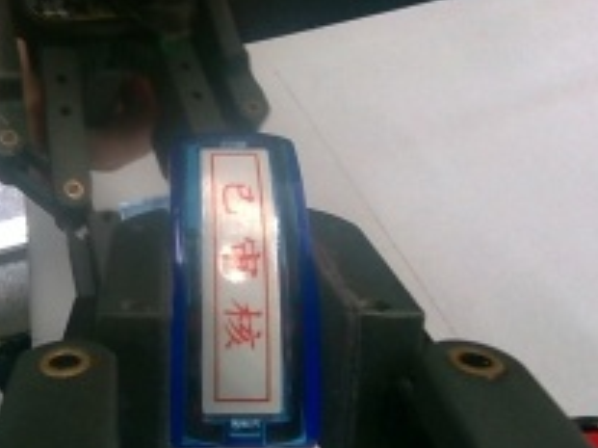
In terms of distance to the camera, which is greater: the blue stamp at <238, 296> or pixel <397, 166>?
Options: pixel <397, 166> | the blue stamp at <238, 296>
pixel <397, 166>
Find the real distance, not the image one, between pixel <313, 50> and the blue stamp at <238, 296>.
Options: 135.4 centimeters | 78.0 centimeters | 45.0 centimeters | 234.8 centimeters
45.0 centimeters
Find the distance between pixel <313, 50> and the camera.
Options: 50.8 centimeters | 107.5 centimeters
50.8 centimeters
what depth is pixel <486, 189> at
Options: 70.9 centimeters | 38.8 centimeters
38.8 centimeters
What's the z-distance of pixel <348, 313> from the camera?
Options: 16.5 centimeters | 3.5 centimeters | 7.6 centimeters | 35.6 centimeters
7.6 centimeters
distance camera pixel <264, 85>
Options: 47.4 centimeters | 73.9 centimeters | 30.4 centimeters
47.4 centimeters
